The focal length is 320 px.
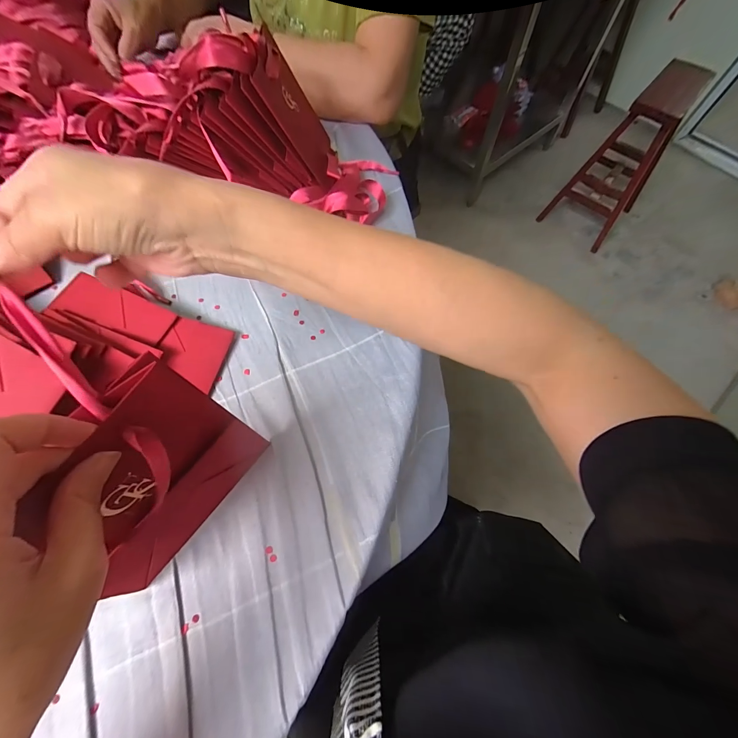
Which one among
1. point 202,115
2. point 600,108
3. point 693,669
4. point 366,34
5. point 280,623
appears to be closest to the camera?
point 693,669

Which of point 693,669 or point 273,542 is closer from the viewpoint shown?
point 693,669

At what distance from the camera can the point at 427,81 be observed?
4.187 ft

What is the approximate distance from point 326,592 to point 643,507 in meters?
0.217

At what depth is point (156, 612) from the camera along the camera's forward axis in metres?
0.238

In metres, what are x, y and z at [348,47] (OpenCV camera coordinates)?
(-0.028, -0.434, 0.429)

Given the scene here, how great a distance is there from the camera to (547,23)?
1.696 m

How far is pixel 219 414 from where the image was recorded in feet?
0.751

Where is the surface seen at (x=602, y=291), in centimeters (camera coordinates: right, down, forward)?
(103.3, -34.4, 140.7)

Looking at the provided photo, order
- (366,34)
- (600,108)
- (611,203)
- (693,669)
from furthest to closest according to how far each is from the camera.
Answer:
(600,108) → (611,203) → (366,34) → (693,669)

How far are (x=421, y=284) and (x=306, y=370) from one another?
0.588 ft

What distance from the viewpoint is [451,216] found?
154.5 cm

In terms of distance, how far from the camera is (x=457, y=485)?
106.7 cm

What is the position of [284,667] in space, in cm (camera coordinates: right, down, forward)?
(-6.0, 21.2, 22.6)

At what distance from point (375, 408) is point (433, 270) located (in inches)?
6.44

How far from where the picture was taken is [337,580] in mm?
248

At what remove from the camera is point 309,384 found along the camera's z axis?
0.314 metres

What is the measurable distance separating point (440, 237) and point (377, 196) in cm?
129.0

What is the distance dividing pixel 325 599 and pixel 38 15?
98.1cm

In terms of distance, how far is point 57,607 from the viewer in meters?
0.120

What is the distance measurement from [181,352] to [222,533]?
0.564 ft

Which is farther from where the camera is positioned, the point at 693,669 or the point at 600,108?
the point at 600,108
